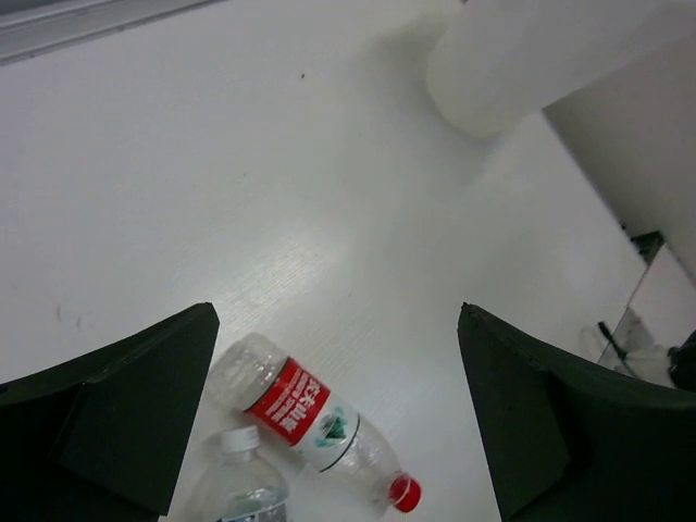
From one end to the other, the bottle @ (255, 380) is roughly 23.2 cm.
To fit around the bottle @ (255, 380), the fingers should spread 5.8 cm.
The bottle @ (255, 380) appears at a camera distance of 35.3 cm.
